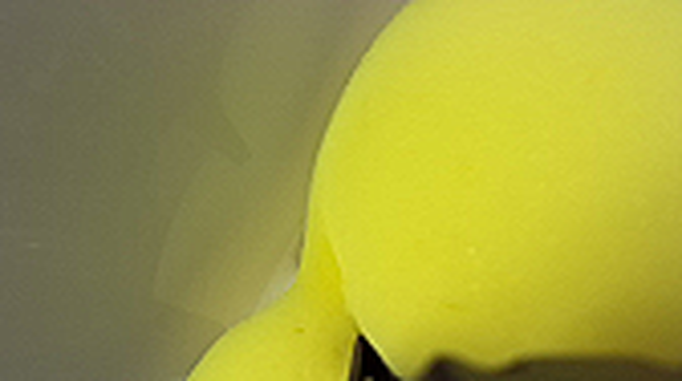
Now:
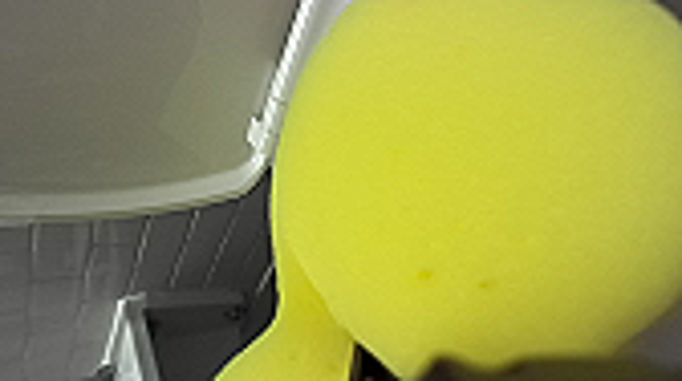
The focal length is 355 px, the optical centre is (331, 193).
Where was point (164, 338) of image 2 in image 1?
out of view
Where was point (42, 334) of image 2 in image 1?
out of view
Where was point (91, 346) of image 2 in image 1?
out of view
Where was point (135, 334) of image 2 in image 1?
out of view
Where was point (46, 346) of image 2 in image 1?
out of view
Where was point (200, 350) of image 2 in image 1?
out of view
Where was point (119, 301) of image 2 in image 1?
out of view
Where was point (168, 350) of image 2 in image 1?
out of view
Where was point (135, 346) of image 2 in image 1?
out of view
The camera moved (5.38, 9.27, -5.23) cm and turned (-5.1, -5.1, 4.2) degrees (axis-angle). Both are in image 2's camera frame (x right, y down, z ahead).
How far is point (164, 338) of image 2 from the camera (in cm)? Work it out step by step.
In image 1: out of view, so can't triangulate
Estimated depth ≈ 87.4 cm
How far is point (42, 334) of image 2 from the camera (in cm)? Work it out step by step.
In image 1: out of view, so can't triangulate
Estimated depth ≈ 74.5 cm
